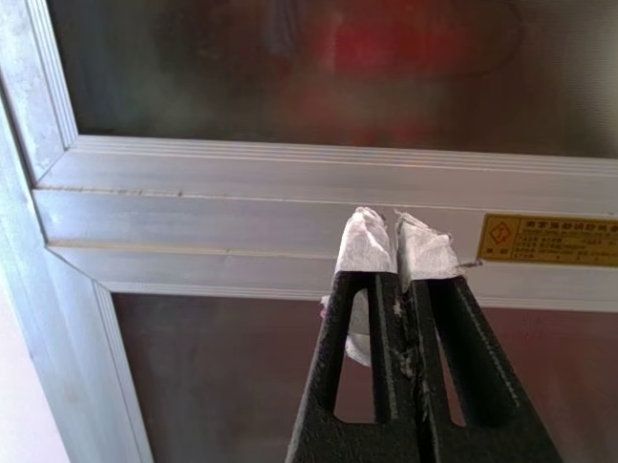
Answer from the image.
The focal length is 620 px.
Operator: How much distance separates the camera from the spot at pixel (162, 391)? Round it. Use a full sentence.
Robot: The estimated depth of the spot at pixel (162, 391) from the camera is 18in.
Operator: Please compute the straight-line distance between the spot at pixel (45, 135) and the spot at pixel (287, 179). Round it. Use a full sentence.
Robot: The estimated distance from the spot at pixel (287, 179) to the spot at pixel (45, 135) is 5in.
Operator: Find which of the spot at pixel (229, 319) and the spot at pixel (287, 179) lies farther from the camera. Use a full sentence.
Robot: Between the spot at pixel (229, 319) and the spot at pixel (287, 179), the one lying at greater depth is the spot at pixel (229, 319).
Operator: The spot at pixel (294, 348) or the spot at pixel (548, 114), which one's closer? Use a full sentence.
Robot: Between the spot at pixel (548, 114) and the spot at pixel (294, 348), the one more in the foreground is the spot at pixel (548, 114).
Operator: What depth does the camera see the spot at pixel (45, 135) at? Round it. Use a full sentence.
Robot: The camera sees the spot at pixel (45, 135) at a depth of 14in.
Operator: Please estimate how far the spot at pixel (548, 114) lies from the spot at pixel (229, 319). Round it. Use a full sentence.
Robot: The 3D distance between the spot at pixel (548, 114) and the spot at pixel (229, 319) comes to 9in.
